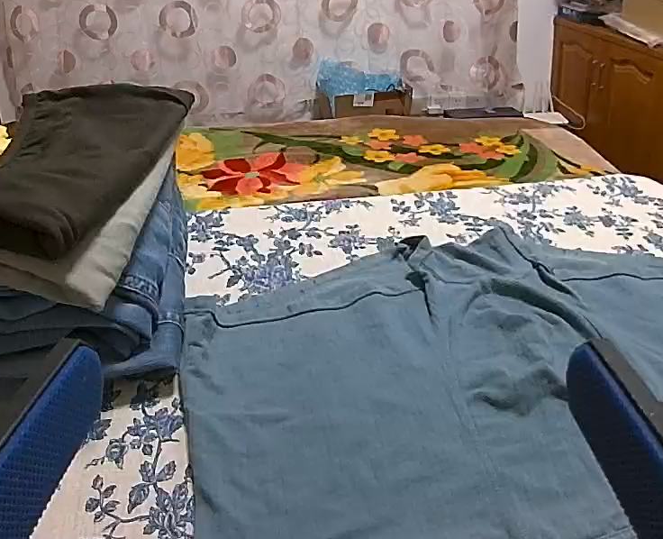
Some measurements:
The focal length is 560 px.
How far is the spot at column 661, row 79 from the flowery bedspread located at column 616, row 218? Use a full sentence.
Between the spot at column 661, row 79 and the flowery bedspread located at column 616, row 218, the distance is 1.408 m.

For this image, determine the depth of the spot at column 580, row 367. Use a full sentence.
The distance between the camera and the spot at column 580, row 367 comes out to 0.104 m.

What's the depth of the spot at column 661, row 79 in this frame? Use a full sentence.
From the lens, the spot at column 661, row 79 is about 1.511 m away.

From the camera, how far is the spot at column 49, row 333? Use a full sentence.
From the viewpoint of this photo, the spot at column 49, row 333 is 0.289 m away.

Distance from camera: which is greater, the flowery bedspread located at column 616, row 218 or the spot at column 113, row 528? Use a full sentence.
Of the pair the flowery bedspread located at column 616, row 218 and the spot at column 113, row 528, the one farther out is the flowery bedspread located at column 616, row 218.

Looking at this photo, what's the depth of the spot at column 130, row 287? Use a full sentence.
The camera is separated from the spot at column 130, row 287 by 0.313 m.

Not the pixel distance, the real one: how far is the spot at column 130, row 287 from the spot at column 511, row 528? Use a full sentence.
A straight line from the spot at column 130, row 287 to the spot at column 511, row 528 would be 0.245 m long.

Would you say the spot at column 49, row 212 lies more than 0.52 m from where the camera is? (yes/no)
no

